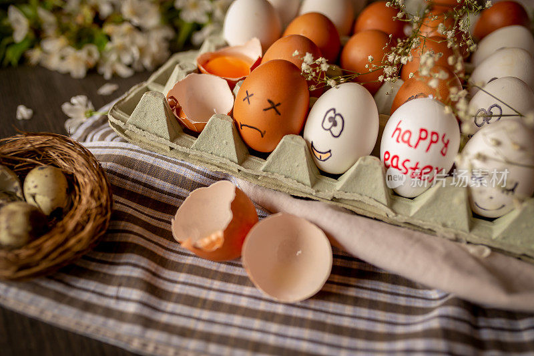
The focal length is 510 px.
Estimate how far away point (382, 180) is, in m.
0.282
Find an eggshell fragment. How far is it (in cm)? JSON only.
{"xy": [287, 258], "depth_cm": 28.6}
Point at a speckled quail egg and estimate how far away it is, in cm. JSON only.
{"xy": [47, 189], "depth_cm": 28.1}
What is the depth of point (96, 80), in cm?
43.9
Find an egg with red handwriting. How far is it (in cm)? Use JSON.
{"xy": [418, 145], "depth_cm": 27.3}
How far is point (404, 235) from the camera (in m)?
0.284
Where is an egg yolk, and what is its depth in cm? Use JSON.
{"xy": [227, 67], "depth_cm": 35.7}
